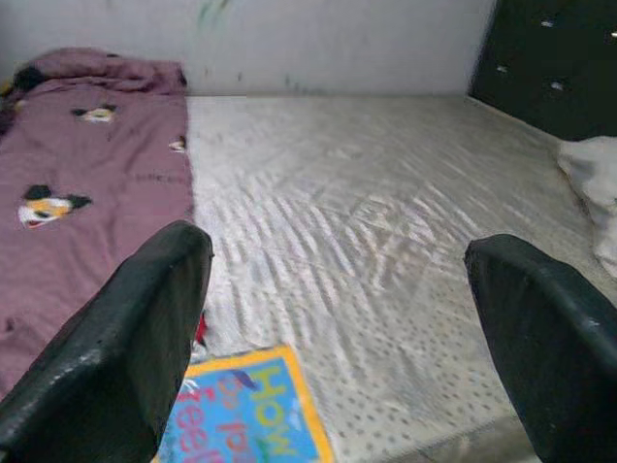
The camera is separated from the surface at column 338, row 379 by 50.8 cm.
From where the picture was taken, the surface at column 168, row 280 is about 7.2 cm away.
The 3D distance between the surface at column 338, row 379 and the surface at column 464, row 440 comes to 16.0 cm.
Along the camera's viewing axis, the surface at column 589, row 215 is 93.7 cm out.
